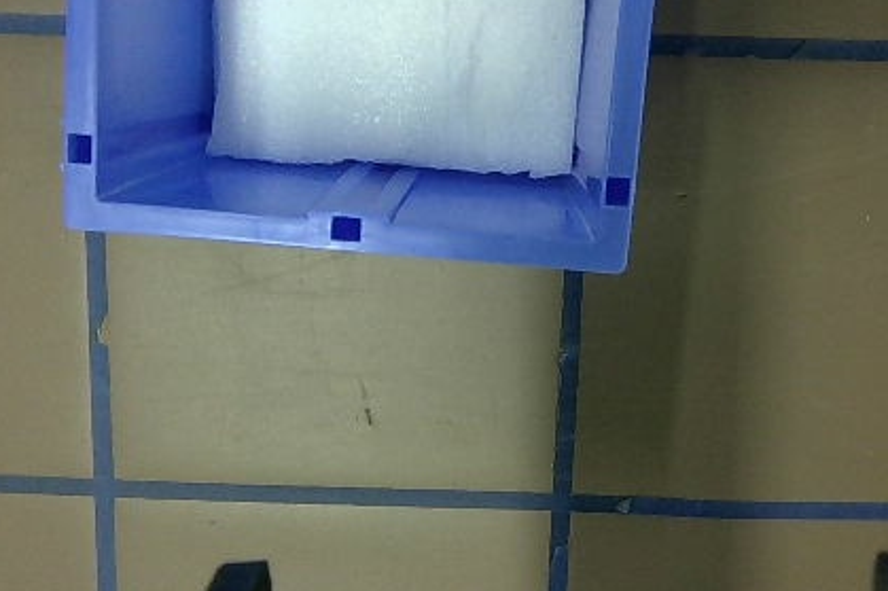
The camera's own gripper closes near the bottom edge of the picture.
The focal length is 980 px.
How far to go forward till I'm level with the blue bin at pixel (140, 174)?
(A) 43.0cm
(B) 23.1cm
B
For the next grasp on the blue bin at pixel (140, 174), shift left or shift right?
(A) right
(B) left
B
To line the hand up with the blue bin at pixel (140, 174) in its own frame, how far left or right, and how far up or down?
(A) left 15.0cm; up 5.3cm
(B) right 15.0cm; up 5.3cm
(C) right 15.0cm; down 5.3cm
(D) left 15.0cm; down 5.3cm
A
